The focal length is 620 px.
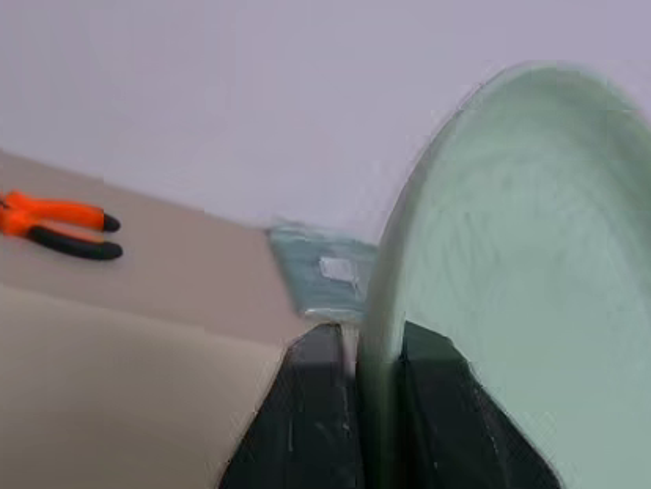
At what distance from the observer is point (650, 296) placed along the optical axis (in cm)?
20.3

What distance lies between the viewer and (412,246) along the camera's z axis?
0.091 m

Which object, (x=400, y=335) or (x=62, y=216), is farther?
(x=62, y=216)

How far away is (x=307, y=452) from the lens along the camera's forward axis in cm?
6.3

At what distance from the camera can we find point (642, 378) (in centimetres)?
19.8

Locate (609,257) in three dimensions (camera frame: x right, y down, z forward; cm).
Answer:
(8.5, 0.4, 18.8)

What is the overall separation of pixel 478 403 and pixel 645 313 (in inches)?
6.14

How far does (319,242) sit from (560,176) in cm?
49.8

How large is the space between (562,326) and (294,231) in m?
0.507

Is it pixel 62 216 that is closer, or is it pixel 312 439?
pixel 312 439

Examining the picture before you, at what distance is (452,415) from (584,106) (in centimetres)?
12.4

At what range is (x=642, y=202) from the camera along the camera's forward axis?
0.197 m

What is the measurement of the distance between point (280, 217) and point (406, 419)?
0.586 meters

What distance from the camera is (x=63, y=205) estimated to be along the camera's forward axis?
46.9 cm

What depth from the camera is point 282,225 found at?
2.162 ft

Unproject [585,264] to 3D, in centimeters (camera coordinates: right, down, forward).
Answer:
(7.4, 0.6, 17.8)

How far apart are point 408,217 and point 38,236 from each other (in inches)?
16.37

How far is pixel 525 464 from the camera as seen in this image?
65mm

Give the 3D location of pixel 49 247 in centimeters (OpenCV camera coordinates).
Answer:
(-20.4, 0.2, 45.1)

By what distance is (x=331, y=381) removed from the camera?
0.073 m
